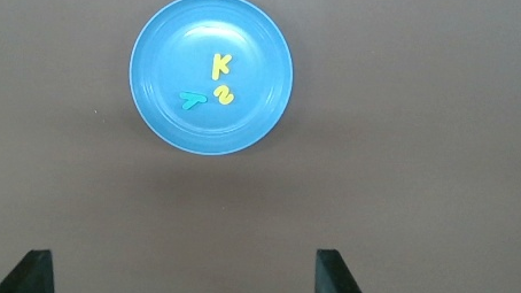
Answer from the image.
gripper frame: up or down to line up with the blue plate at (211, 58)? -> Up.
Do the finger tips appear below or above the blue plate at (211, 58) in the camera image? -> Below.
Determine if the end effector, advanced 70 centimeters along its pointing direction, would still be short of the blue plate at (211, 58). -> No.
